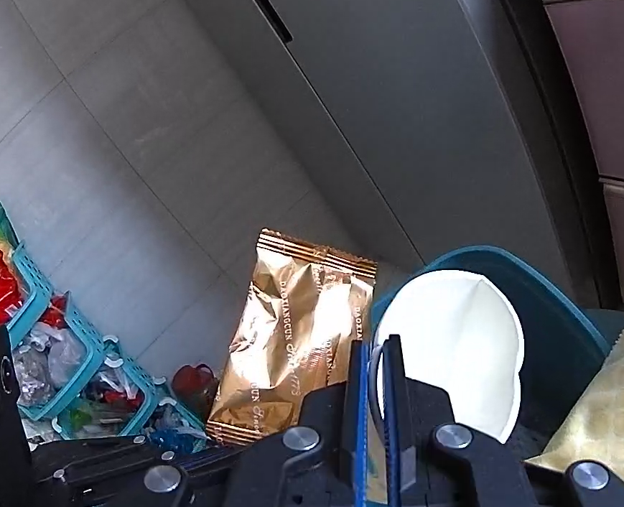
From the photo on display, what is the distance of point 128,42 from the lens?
1104mm

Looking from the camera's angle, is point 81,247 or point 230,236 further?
point 230,236

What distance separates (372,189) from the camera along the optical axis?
1114 millimetres

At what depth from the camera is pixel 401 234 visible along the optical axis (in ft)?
3.876

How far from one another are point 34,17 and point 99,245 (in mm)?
718

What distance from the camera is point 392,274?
4.625ft

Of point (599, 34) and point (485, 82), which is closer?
point (599, 34)

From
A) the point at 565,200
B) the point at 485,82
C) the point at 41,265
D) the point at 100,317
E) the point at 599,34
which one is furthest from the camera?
the point at 100,317

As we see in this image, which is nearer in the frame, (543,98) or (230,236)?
(543,98)

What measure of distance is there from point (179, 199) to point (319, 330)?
46.13 inches

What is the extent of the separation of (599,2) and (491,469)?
21.42 inches

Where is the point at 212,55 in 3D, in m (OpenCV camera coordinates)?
(-0.312, -0.588, 1.214)

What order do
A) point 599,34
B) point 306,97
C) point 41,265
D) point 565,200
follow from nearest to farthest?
point 599,34 → point 565,200 → point 306,97 → point 41,265

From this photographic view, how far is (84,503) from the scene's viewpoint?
0.541ft

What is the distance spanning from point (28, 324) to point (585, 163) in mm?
1262

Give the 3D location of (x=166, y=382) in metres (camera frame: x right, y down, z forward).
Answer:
(-0.489, 0.423, 1.371)

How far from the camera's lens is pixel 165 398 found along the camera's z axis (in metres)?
1.241

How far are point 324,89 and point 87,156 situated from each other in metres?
0.725

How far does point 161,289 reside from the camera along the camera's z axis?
1333 millimetres

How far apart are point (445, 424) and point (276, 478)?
3.5cm

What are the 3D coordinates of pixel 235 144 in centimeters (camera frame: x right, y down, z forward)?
(-23.9, -33.2, 132.1)

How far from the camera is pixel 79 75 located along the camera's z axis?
1.072m

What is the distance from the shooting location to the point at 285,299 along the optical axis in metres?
0.215
